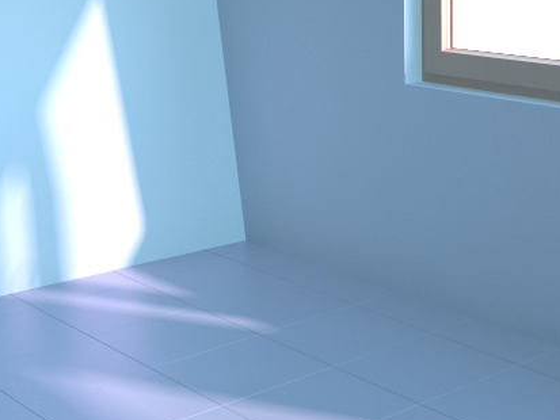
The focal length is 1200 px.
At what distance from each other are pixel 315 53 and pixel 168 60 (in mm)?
612

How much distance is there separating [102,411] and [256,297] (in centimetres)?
95

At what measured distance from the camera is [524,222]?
3.53 m

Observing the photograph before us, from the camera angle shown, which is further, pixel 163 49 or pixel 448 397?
pixel 163 49

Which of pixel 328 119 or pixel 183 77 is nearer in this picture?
pixel 328 119

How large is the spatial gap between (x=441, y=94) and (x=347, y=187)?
1.95 ft

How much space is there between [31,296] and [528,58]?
1.86m

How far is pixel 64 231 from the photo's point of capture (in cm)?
426

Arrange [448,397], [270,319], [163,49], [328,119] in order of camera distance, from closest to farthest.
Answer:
[448,397] → [270,319] → [328,119] → [163,49]

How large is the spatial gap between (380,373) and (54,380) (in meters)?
0.92

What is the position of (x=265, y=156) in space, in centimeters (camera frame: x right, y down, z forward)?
(-5, -20, 450)

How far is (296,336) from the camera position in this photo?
3682 mm

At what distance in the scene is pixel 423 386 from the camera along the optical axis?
3278 millimetres

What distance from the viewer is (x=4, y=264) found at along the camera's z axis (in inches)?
164

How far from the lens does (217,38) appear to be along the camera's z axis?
15.0ft

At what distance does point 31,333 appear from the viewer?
3.80 meters

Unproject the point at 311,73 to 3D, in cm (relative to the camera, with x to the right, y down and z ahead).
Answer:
(11, -48, 419)

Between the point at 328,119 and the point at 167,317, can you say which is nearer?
the point at 167,317

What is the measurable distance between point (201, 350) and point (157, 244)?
950mm

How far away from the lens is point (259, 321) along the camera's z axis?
382 cm

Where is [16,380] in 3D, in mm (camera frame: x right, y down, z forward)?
(-740, 479, 3444)

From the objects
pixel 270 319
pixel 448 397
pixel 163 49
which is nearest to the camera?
pixel 448 397

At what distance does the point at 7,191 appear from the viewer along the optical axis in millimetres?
4105
